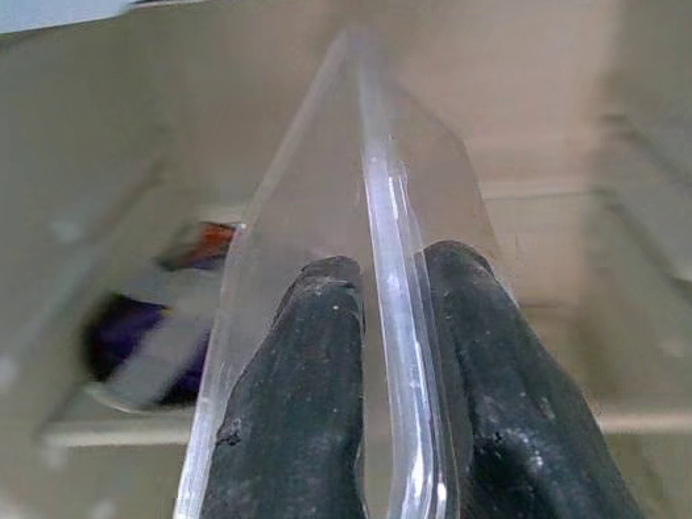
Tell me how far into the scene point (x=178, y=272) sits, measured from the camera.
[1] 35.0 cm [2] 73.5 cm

1

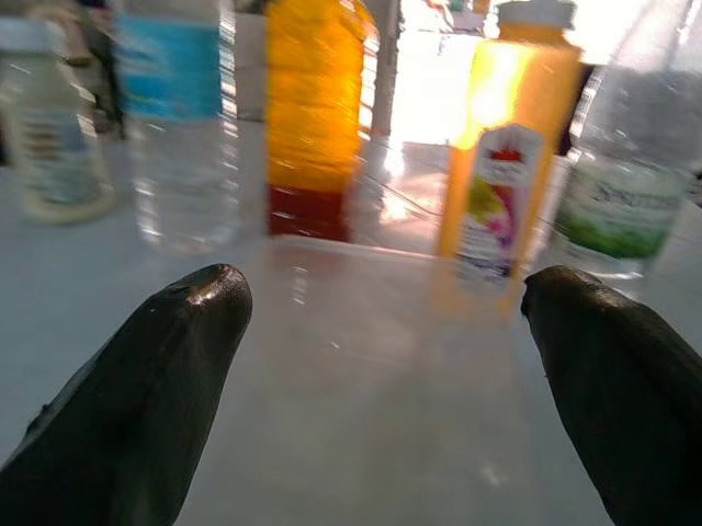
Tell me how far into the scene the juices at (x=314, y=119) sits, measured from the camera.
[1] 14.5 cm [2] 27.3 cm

2

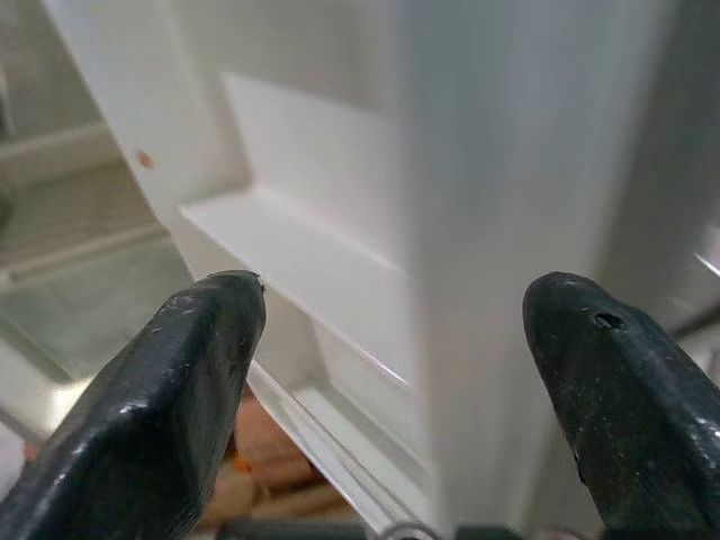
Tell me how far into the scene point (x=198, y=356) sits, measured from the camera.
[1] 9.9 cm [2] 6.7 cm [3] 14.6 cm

2

